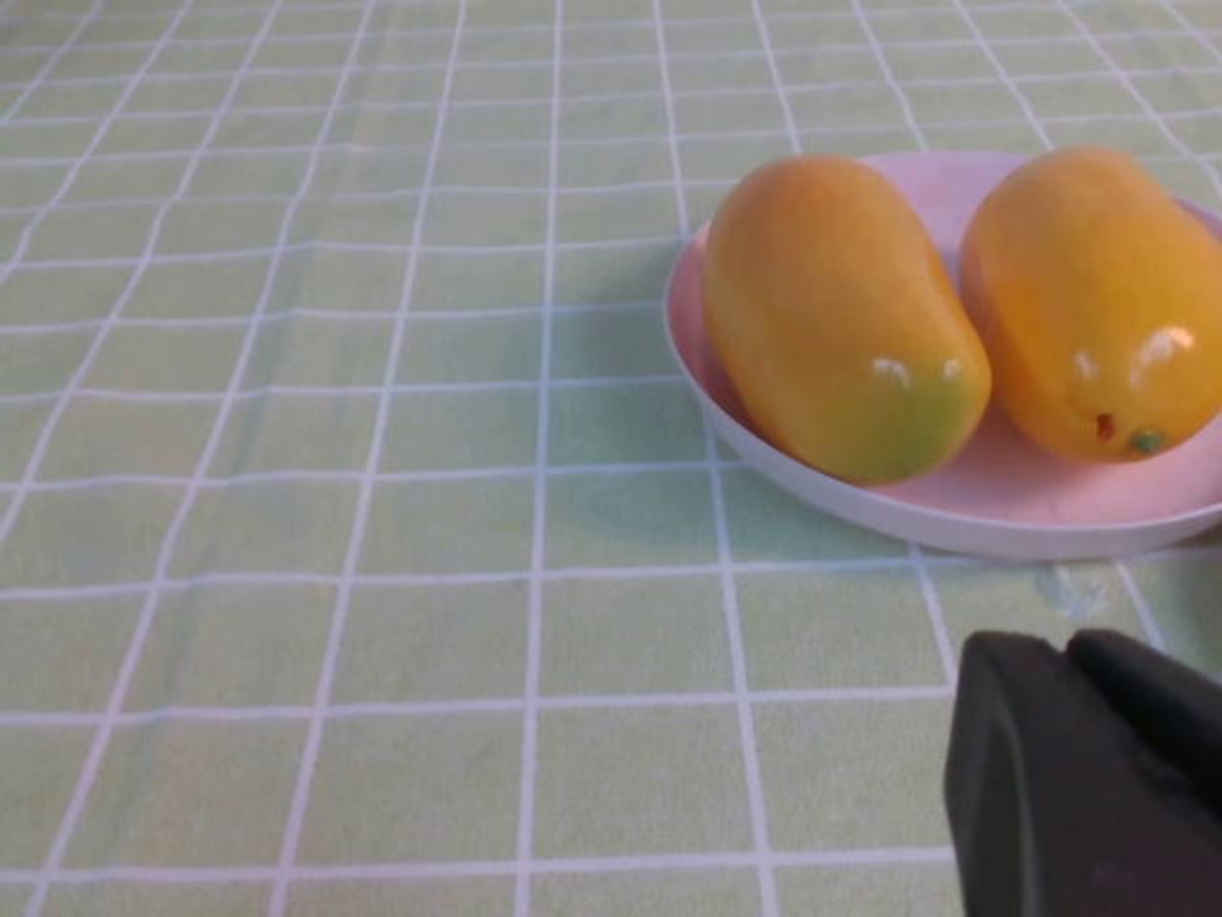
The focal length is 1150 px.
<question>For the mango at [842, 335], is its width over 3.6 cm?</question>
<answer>Yes.</answer>
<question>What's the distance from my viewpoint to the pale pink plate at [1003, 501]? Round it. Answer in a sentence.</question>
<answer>The estimated depth of the pale pink plate at [1003, 501] from the camera is 30 cm.</answer>
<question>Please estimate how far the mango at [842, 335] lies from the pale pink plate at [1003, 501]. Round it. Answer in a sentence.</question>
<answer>In the real scene, the mango at [842, 335] and the pale pink plate at [1003, 501] are separated by 7 cm, point to point.</answer>
